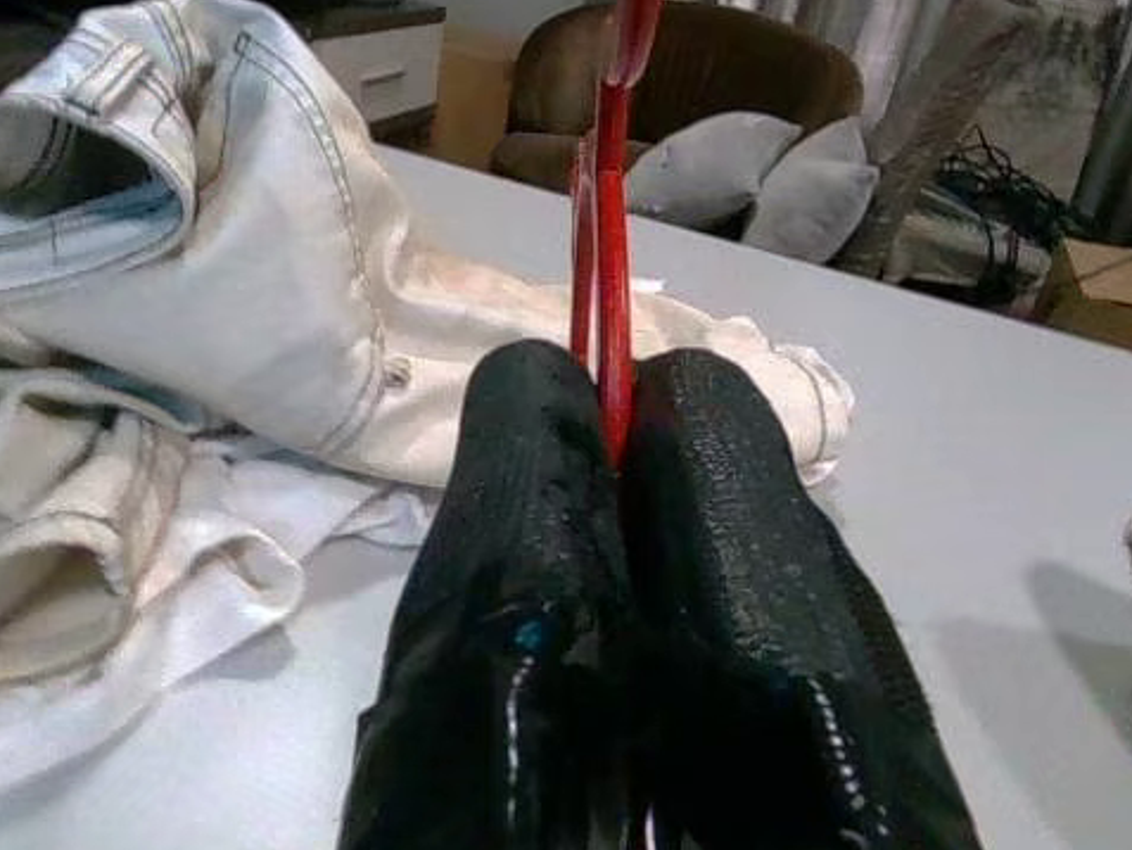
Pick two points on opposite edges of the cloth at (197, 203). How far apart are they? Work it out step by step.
Real size ≈ 13.6 cm
Endpoints: (121, 368), (283, 22)
Size in pixels = √((283 − 121)² + (368 − 22)²) = 382 px
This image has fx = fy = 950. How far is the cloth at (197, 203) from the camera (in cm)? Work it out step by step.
Depth = focal length × real size ÷ size in pixels = 950 × 13.6 ÷ 382 = 33.8 cm
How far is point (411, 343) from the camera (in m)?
0.36
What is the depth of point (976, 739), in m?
0.31
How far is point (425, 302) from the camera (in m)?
0.36
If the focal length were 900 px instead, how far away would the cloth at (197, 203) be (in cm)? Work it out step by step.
Depth = focal length × real size ÷ size in pixels = 900 × 13.6 ÷ 382 = 32.0 cm
